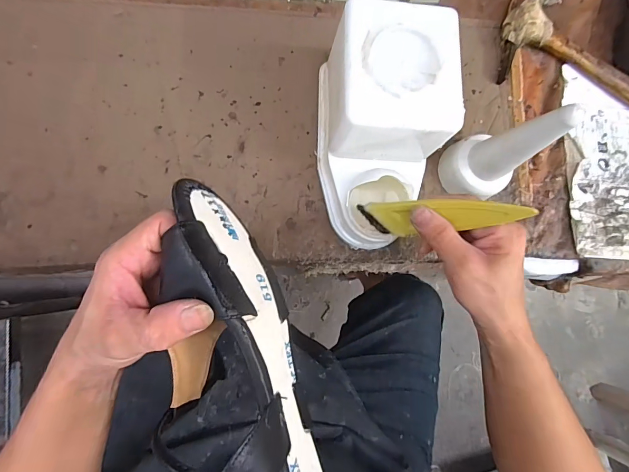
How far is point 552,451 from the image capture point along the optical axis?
310mm

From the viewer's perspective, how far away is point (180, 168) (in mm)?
374

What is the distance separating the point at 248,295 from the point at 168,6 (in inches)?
13.84

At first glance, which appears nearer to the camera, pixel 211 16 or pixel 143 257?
pixel 143 257

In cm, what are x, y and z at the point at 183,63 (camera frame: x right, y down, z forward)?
(-14.0, -18.5, 38.5)

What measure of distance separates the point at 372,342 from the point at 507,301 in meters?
0.324

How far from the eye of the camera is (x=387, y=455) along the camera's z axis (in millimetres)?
474

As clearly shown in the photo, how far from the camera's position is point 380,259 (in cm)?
39.0

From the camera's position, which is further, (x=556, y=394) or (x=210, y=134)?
(x=210, y=134)

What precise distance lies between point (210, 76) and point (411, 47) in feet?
0.704

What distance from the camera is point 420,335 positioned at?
577mm

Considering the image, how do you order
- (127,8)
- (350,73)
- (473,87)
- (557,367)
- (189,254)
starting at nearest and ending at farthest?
1. (189,254)
2. (350,73)
3. (127,8)
4. (473,87)
5. (557,367)

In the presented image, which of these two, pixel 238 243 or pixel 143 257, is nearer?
pixel 143 257

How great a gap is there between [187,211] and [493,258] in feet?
0.724

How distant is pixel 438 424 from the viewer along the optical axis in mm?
1045

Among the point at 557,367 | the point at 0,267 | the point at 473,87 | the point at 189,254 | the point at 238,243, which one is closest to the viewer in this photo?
the point at 189,254

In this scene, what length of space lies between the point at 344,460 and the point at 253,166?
36.4 cm

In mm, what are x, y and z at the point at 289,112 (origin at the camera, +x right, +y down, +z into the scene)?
(-28, -137, 397)

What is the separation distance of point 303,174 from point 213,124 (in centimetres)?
10.9

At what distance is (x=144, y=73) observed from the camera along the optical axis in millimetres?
378

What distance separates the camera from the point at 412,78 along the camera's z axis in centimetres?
29.0

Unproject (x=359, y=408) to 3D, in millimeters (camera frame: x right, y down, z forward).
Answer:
(63, 240, 513)

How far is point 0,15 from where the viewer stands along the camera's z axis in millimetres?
363
